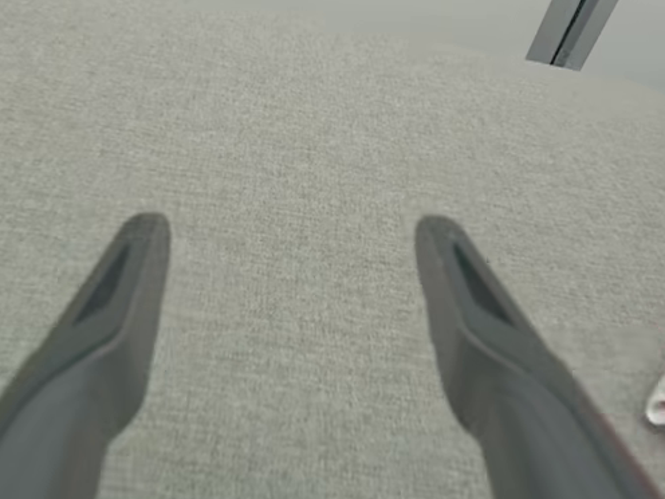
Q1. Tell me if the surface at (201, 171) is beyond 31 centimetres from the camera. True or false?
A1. false

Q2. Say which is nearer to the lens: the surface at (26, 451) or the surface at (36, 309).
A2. the surface at (26, 451)

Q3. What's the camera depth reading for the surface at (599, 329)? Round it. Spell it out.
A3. twenty-two centimetres

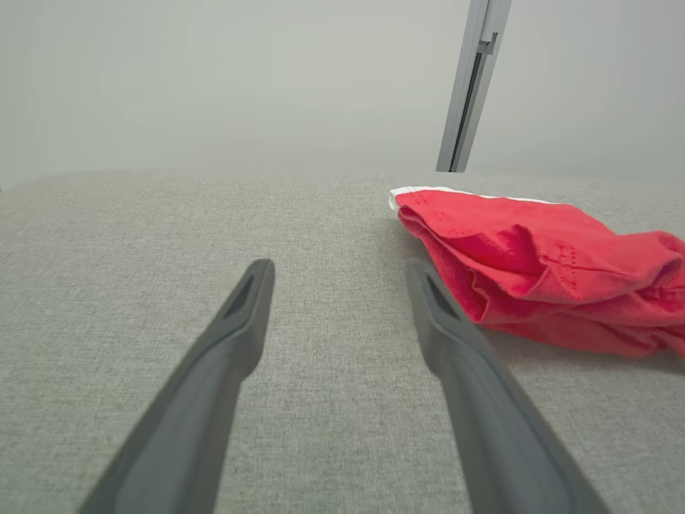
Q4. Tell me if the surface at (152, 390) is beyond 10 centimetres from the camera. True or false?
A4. true

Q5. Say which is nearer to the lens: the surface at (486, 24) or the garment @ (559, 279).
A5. the garment @ (559, 279)

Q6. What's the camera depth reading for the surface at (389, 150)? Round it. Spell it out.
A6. seventy-one centimetres

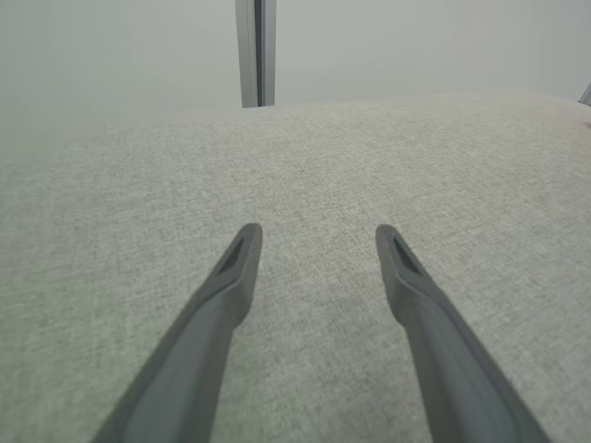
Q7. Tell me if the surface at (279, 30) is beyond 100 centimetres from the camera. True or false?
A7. false

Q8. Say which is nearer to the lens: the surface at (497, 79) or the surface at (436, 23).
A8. the surface at (436, 23)

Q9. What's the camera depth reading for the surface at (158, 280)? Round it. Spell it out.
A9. thirteen centimetres

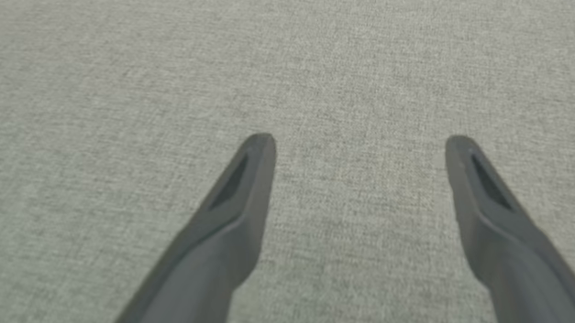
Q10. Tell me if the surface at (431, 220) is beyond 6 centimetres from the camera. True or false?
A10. true

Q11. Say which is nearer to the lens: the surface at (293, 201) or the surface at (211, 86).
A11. the surface at (293, 201)

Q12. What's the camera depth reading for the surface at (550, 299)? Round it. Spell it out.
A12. six centimetres

